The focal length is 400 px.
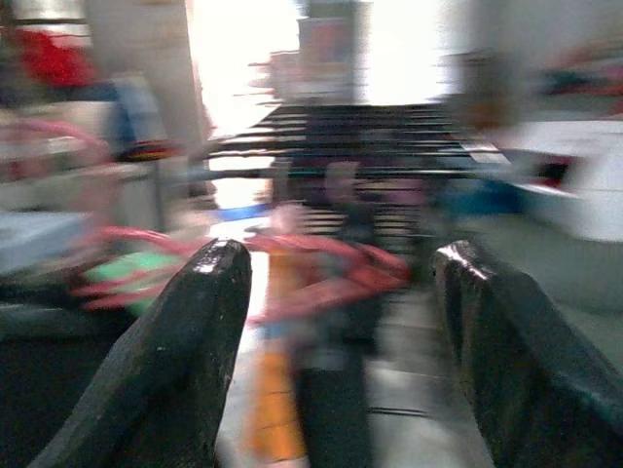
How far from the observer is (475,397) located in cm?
7.5

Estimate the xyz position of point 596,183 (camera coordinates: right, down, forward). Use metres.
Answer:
(0.651, -0.102, 0.881)

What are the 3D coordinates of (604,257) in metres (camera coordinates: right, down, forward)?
(0.688, 0.068, 0.902)

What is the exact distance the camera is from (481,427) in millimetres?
75

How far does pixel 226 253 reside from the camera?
0.087m

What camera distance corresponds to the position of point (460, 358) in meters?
0.081

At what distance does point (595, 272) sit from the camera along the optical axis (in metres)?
0.887

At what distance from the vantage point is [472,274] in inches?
3.20

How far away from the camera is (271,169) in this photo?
2.186 ft

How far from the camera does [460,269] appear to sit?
0.086m

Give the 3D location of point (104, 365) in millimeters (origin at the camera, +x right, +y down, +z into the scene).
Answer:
(-35, 23, 65)

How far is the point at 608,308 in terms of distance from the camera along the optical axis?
883 millimetres
